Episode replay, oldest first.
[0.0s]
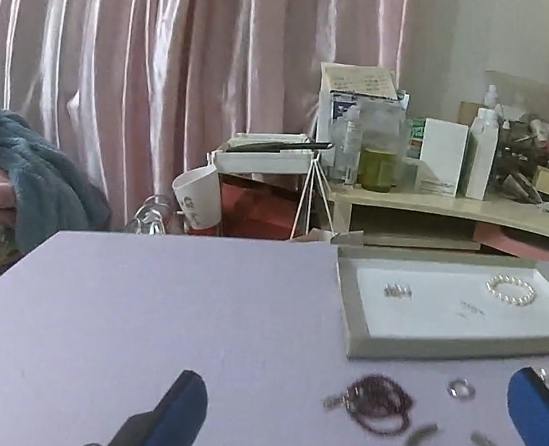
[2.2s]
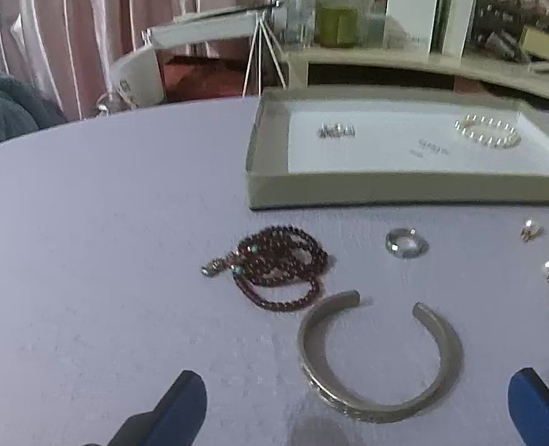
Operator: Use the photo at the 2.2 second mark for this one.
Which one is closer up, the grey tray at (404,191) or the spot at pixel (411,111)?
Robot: The grey tray at (404,191) is in front.
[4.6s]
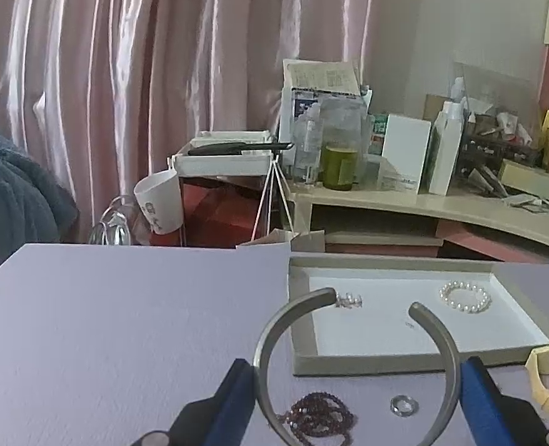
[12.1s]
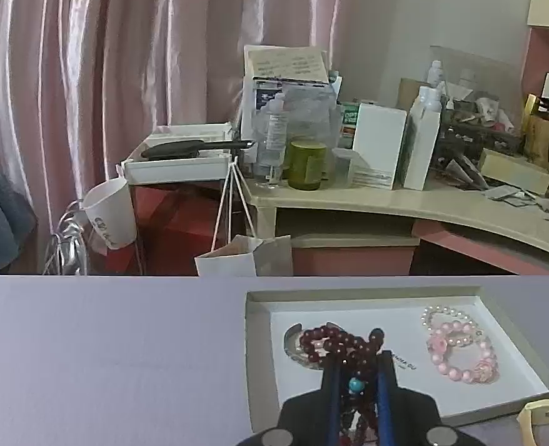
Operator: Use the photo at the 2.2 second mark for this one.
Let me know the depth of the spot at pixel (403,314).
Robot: 17.4 cm from the camera.
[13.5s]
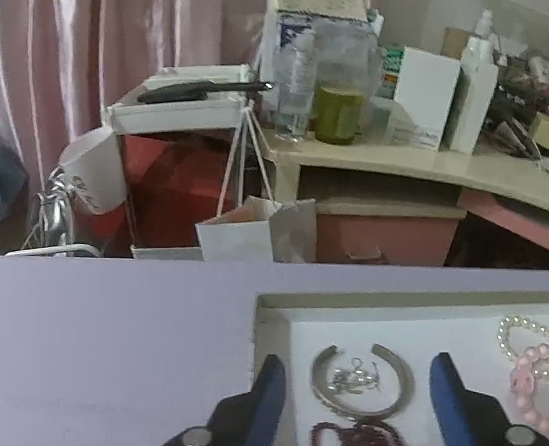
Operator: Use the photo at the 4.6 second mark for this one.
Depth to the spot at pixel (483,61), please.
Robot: Roughly 110.7 cm from the viewpoint.
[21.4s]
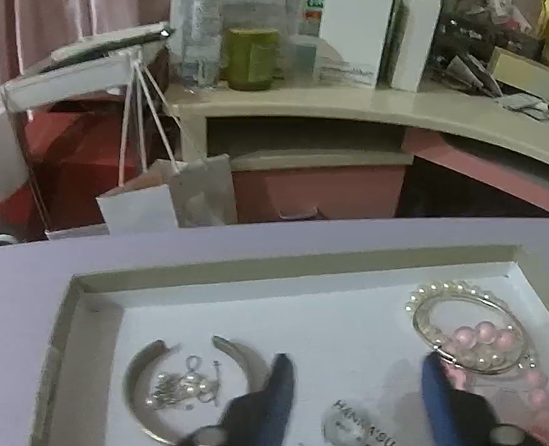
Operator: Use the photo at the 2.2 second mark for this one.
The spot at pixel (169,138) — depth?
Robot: Estimated at 37.4 cm.
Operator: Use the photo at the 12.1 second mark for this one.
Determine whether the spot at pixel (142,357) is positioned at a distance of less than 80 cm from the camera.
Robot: yes
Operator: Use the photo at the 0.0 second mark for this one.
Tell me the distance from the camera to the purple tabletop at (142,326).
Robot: Estimated at 35.7 cm.
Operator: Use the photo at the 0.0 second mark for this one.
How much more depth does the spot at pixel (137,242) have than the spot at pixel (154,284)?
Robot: Close to 11.5 cm.
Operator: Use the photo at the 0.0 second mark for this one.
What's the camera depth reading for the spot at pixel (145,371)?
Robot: Around 29.8 cm.
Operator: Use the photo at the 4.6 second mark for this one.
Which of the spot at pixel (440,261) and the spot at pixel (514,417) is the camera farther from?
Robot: The spot at pixel (440,261) lies farther out.
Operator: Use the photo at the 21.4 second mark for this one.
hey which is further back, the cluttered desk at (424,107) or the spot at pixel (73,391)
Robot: It would be the cluttered desk at (424,107).
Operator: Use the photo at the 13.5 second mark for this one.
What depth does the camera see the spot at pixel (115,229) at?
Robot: 64.3 cm.
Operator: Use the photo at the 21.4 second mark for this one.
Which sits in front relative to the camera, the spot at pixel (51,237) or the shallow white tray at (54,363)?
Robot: The shallow white tray at (54,363) sits closer.
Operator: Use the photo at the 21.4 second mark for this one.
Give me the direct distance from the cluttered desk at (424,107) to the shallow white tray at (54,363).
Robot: Roughly 60.3 cm in a straight line.
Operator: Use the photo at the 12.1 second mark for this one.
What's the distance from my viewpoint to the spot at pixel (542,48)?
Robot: Somewhere near 103.3 cm.
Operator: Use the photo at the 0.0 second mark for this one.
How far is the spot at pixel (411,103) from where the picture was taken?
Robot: About 114.8 cm.
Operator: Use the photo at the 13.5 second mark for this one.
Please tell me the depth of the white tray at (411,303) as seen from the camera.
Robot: It's roughly 29.3 cm from the lens.
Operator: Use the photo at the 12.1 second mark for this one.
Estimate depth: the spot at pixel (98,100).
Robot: Depth: 94.6 cm.
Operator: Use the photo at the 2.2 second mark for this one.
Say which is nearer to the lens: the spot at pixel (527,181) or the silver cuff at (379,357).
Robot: The nearer one is the silver cuff at (379,357).
